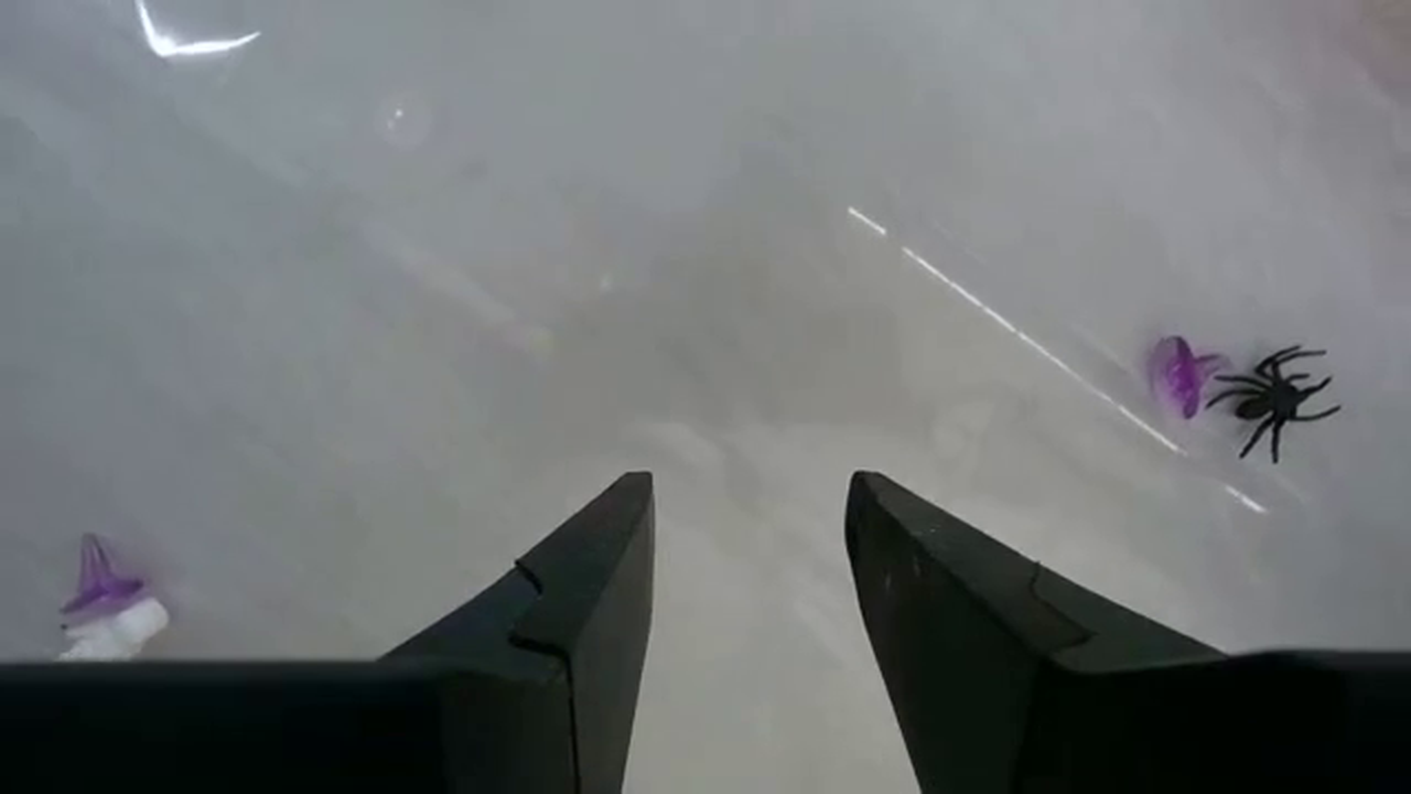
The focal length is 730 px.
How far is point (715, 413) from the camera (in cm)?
21.1
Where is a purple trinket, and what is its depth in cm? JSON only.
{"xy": [1182, 373], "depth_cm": 20.6}
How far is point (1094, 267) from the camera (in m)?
0.202
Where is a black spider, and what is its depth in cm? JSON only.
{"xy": [1275, 395], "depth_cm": 20.7}
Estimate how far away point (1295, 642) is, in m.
0.219
